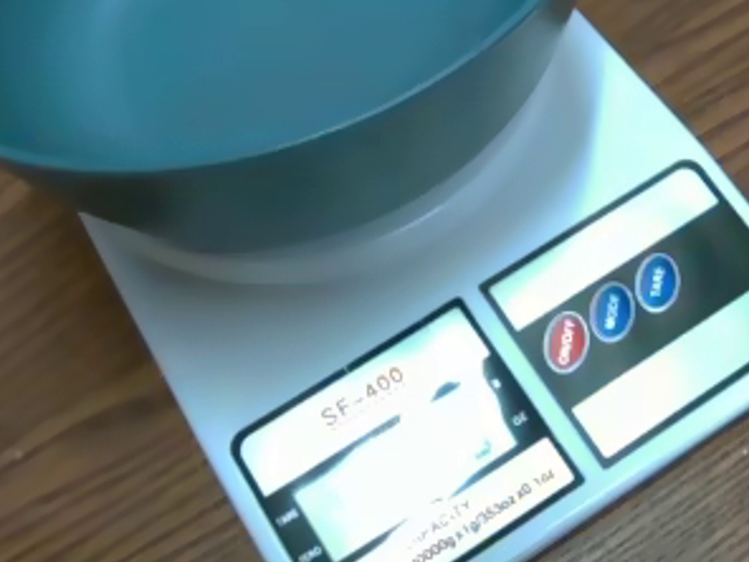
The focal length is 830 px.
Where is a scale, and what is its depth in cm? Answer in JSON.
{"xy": [444, 373], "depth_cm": 20.4}
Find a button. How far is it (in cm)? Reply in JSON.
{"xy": [568, 330], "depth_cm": 20.7}
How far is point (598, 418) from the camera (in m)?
0.202
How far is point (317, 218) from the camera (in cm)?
16.9
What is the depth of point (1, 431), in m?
0.227
